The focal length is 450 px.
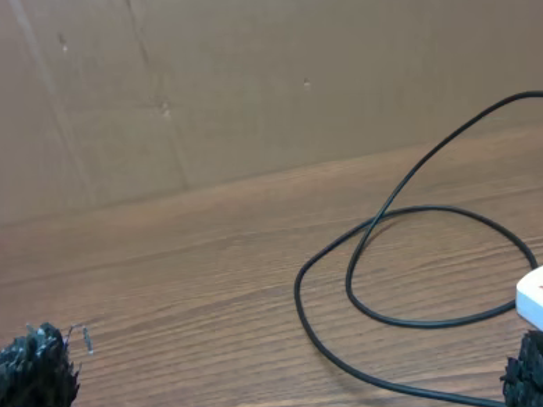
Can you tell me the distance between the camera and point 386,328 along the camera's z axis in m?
0.340

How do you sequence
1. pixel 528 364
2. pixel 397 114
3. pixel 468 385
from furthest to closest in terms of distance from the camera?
pixel 397 114 → pixel 468 385 → pixel 528 364

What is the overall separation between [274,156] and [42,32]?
336 millimetres

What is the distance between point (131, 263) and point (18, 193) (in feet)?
0.926

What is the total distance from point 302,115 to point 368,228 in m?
0.228

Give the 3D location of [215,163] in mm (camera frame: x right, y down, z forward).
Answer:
(-78, -58, 649)

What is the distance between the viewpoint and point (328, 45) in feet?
1.877

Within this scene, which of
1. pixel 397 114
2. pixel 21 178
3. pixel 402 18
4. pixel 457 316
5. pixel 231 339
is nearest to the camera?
pixel 457 316

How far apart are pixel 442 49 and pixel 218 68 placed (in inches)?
11.59

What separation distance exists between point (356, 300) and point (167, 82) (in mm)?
392

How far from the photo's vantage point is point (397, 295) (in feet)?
1.208

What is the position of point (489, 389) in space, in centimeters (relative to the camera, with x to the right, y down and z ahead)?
(13.6, 11.6, 27.5)

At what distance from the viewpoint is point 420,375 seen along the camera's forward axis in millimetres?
296

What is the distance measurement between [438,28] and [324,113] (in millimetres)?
182

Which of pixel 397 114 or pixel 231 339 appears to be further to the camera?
pixel 397 114

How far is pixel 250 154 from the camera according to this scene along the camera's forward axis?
64.2 centimetres

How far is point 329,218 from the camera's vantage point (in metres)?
0.495

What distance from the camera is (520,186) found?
0.461 m

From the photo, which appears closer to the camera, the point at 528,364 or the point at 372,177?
the point at 528,364

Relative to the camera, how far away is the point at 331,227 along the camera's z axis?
0.480 m

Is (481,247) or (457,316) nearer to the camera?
(457,316)

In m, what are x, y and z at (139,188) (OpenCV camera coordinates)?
(-0.191, -0.023, 0.671)

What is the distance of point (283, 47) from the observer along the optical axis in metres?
0.576
